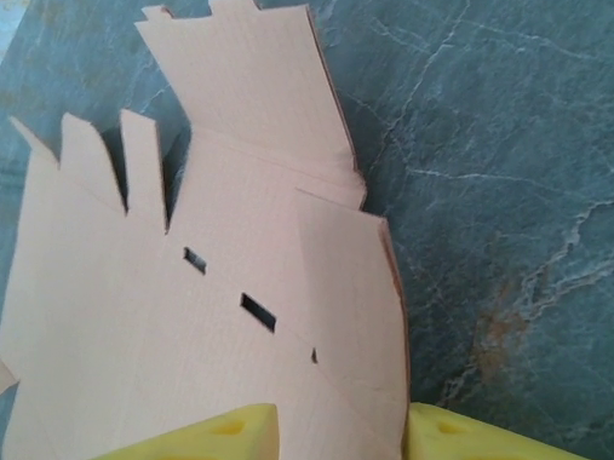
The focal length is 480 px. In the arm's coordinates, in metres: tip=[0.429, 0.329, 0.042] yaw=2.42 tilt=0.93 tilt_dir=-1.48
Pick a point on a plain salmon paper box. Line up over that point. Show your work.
Plain salmon paper box: pixel (147, 326)
Going straight down, the gripper lands at: (396, 410)
Offset right in the picture ≈ -0.122 m
Offset up in the picture ≈ 0.016 m
Picture right, in the arm's axes = (cos(yaw), sin(yaw)) = (cos(2.42), sin(2.42)) = (-0.751, 0.661)
Picture up, in the arm's axes = (-sin(yaw), cos(yaw)) = (-0.661, -0.751)
Move = offset right × picture right + offset up × picture up = -0.122 × (-0.751, 0.661) + 0.016 × (-0.661, -0.751) = (0.081, -0.093) m
Target = tip + move = (0.429, 0.329) + (0.081, -0.093) = (0.510, 0.236) m
Distance to move = √(0.081² + (-0.093)²) = 0.123 m
Lined up before moving (within 0.02 m)? 0.123 ≥ 0.02, so no
